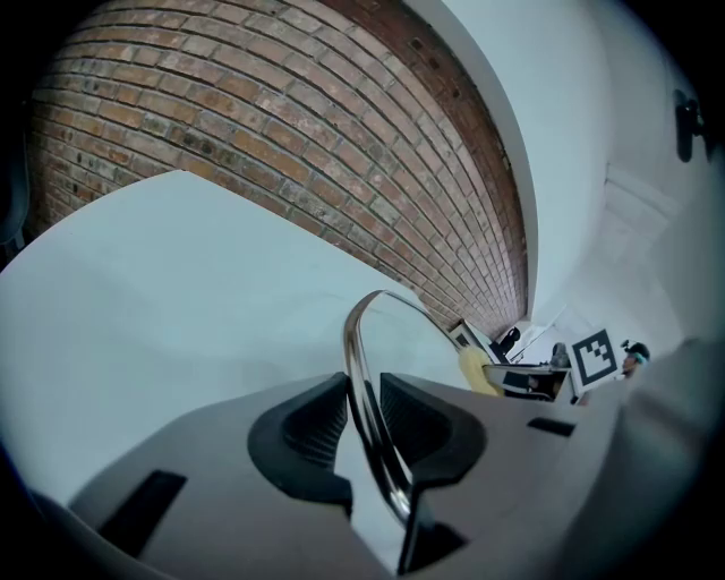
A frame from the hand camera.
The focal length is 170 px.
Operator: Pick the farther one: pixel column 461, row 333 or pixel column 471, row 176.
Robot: Pixel column 461, row 333.
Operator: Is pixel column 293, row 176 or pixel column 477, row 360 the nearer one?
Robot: Pixel column 477, row 360.
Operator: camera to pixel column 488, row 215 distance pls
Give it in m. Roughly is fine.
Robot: ~0.68m.
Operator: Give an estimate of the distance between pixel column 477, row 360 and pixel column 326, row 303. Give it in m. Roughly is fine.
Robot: ~0.26m.
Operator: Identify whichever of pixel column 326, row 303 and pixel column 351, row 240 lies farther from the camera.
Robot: Pixel column 351, row 240.
